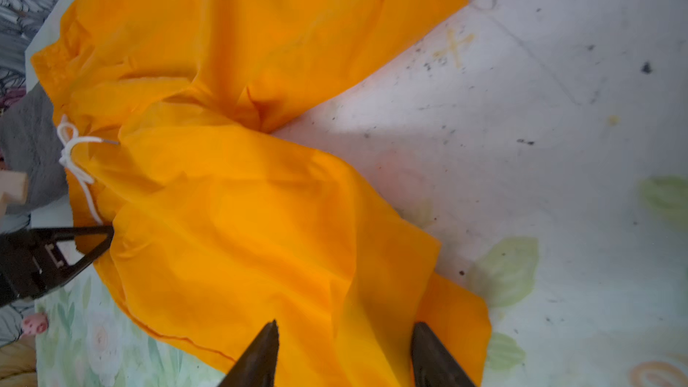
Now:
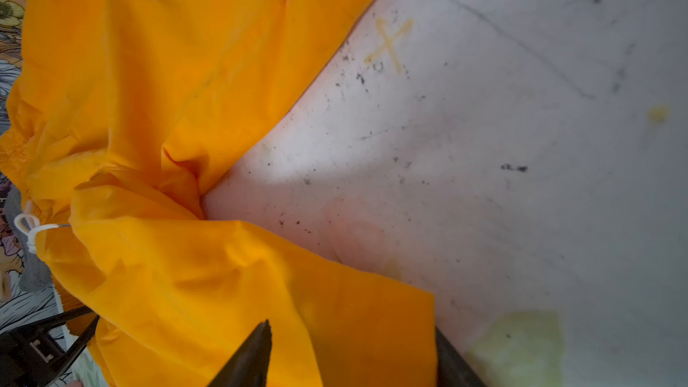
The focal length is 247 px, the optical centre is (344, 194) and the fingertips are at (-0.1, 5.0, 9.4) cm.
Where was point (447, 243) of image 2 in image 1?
[471, 189]
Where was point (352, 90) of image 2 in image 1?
[419, 73]
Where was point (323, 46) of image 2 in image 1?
[408, 37]
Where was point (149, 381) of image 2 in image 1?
[165, 296]
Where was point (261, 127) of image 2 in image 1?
[340, 86]
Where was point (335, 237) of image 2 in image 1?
[382, 179]
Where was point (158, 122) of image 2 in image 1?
[236, 66]
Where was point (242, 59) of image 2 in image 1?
[337, 31]
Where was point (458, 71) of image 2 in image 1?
[499, 74]
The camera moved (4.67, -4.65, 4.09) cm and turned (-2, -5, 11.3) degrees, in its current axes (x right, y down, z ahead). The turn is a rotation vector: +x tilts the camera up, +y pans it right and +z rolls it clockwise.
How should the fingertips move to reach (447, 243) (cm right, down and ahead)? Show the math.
In image 1: (471, 189)
Lens distortion: small
Without the rotation = (471, 189) rotated by (2, 5, -11.3) degrees = (495, 152)
Parallax in y = 152 − 243 = -91 px
Pixels from centre = 152 − 194 = -42 px
Depth = (focal length × move down − pixels from centre × move ahead) ÷ parallax = (247 × (-4.65) − (-42) × 4.09) ÷ (-91) = (-1148.55 − (-171.78)) ÷ (-91) = -976.77 ÷ (-91) = 10.7 cm
Right of the camera = (x − centre x) × depth ÷ focal length = (447 − 344) × 10.7 ÷ 247 = 4.5 cm
Down from the camera = (y − centre y) × depth ÷ focal length = (243 − 194) × 10.7 ÷ 247 = 2.1 cm
From the fingertips = (right, down, depth) − fingertips = (4.5, 2.1, 10.7) − (-0.1, 5.0, 9.4) = (4.6, -2.9, 1.3) cm
Is that point where the fingertips would close? no
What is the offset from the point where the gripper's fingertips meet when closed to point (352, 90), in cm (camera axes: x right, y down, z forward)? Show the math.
In image 1: (419, 73)
Lens distortion: small
Without the rotation = (419, 73) rotated by (2, 5, -11.3) degrees = (417, 43)
Parallax in x = 417 − 352 = 65 px
Pixels from centre = 417 − 344 = 73 px
Depth = (focal length × move right − pixels from centre × move ahead) ÷ parallax = (247 × 4.67 − 73 × 4.09) ÷ 65 = (1153.49 − 298.57) ÷ 65 = 854.92 ÷ 65 = 13.2 cm
Right of the camera ≈ 0.4 cm
Down from the camera ≈ -5.2 cm
From the fingertips = (right, down, depth) − fingertips = (0.4, -5.2, 13.2) − (-0.1, 5.0, 9.4) = (0.5, -10.2, 3.8) cm
Is that point where the fingertips would close? no
